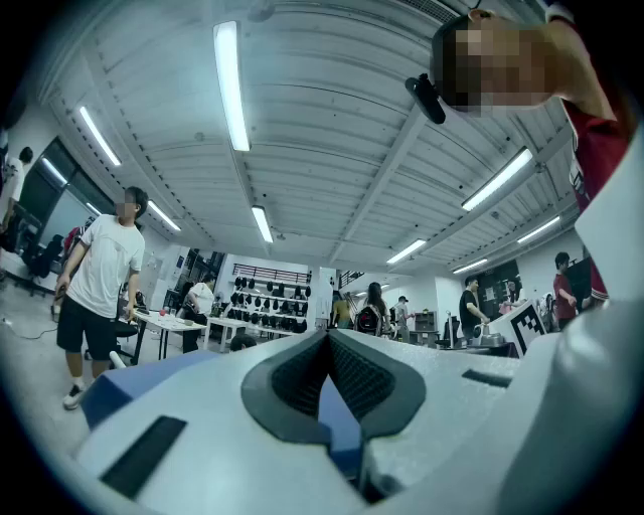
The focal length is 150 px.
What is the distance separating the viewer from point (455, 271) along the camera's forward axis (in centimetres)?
388.4

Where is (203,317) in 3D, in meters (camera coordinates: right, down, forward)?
(-2.240, 1.166, 2.310)

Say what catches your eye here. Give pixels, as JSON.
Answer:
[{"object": "blue table", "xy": [126, 378]}]

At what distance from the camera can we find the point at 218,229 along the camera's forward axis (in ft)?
11.93

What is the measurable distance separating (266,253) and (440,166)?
4.59 m

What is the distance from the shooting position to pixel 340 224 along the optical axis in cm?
316.0

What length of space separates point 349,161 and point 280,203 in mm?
1461

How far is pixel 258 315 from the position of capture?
3413mm

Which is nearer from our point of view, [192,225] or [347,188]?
[347,188]

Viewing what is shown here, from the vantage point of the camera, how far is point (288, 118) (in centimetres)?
131.9

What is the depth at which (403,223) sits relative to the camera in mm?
2868

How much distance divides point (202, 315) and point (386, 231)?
13.471ft

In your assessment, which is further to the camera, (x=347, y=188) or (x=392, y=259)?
(x=392, y=259)

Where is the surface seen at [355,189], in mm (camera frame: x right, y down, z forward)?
(509, -1035, 2249)

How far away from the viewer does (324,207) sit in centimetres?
272.0

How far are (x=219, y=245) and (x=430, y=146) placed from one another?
559.0 centimetres

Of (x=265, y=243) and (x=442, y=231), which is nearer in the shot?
(x=442, y=231)

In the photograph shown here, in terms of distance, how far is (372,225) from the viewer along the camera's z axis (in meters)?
3.06
